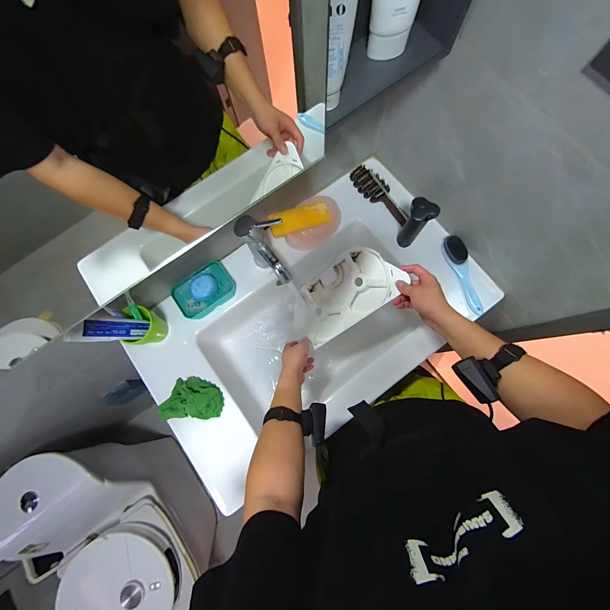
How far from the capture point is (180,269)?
0.698 m

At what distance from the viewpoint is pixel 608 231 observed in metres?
0.439

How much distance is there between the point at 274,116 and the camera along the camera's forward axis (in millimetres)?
601

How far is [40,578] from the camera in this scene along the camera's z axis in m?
0.970

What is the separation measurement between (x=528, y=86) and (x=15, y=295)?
2.012 m

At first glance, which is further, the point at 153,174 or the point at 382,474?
the point at 153,174

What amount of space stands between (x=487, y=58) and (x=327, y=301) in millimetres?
490

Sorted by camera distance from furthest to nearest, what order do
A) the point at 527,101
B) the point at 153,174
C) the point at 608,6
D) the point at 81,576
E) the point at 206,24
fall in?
the point at 81,576
the point at 153,174
the point at 206,24
the point at 527,101
the point at 608,6

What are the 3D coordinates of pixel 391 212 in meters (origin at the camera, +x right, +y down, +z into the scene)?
(0.215, -0.230, 0.736)

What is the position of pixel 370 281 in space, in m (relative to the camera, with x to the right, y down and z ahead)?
(0.138, -0.050, 0.627)

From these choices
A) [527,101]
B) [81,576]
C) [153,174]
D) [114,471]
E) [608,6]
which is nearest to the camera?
[608,6]

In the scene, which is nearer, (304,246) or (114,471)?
(304,246)

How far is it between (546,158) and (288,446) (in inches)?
23.17

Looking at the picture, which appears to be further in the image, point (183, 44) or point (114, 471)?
point (114, 471)

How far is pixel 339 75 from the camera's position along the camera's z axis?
0.367 m

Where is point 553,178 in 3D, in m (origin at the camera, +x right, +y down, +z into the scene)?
(0.383, -0.194, 0.455)

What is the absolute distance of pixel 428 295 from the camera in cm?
51.1

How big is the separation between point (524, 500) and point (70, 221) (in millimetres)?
1981

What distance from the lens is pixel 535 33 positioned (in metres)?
0.363

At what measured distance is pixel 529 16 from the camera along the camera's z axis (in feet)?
1.173

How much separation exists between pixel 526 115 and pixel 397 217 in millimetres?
322

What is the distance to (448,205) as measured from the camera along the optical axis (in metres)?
0.657

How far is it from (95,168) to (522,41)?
70.8cm
